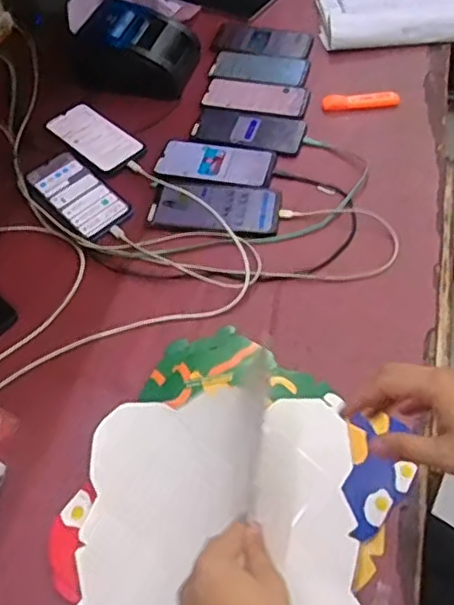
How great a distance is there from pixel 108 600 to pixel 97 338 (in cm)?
25.3

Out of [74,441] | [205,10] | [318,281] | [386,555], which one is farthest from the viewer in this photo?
[205,10]

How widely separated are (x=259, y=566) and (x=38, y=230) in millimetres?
537

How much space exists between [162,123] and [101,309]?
0.336 m

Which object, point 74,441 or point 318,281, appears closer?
point 74,441

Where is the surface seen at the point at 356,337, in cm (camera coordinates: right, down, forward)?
(14.6, 3.4, 72.5)

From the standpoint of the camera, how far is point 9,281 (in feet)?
2.585

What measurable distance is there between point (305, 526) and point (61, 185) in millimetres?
536

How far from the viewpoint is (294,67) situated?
3.318ft

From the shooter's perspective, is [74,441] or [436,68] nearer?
[74,441]

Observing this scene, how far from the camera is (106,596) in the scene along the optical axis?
59.1cm

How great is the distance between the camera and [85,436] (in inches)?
27.03

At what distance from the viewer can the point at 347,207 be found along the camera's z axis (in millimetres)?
814

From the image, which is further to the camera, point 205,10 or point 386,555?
point 205,10

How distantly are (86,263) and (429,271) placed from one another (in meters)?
0.419

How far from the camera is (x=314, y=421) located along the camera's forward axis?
0.659 m

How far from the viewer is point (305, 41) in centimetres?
104.0

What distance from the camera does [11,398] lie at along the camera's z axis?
0.685m

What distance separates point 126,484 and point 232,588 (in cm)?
22.4

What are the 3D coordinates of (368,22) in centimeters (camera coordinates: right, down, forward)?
(25.6, -50.2, 104.6)

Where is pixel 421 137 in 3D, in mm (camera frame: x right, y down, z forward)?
(288, -244, 891)

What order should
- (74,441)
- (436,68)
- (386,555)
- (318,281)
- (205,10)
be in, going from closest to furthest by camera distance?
(386,555), (74,441), (318,281), (436,68), (205,10)

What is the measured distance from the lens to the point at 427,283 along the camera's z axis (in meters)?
0.741
